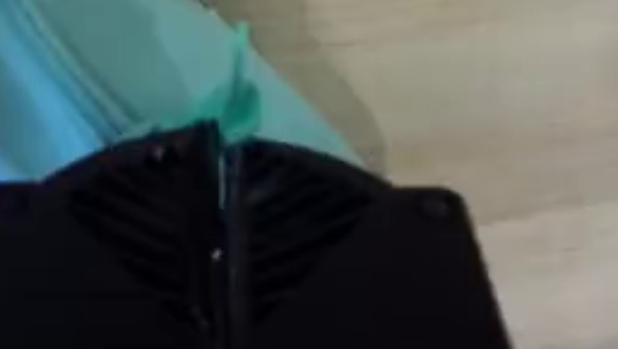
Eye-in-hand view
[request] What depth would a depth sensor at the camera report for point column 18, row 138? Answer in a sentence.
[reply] Its depth is about 20.7 centimetres.
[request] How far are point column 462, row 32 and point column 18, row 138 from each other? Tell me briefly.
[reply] Looks like 18.3 centimetres.
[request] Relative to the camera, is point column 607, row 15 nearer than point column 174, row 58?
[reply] No
